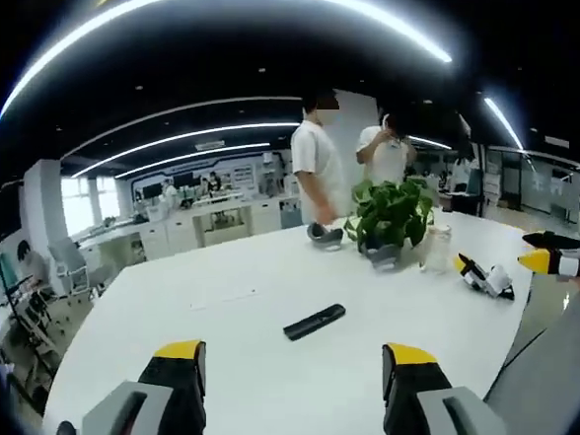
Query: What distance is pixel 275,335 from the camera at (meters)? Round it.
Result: 0.39m.
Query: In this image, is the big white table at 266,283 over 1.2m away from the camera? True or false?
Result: False.
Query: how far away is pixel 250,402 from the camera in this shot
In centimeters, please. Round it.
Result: 23cm.
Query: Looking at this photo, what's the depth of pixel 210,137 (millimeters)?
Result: 3924mm.
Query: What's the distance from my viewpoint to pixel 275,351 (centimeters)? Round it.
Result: 34cm.
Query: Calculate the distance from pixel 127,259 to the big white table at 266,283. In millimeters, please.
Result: 2953mm.
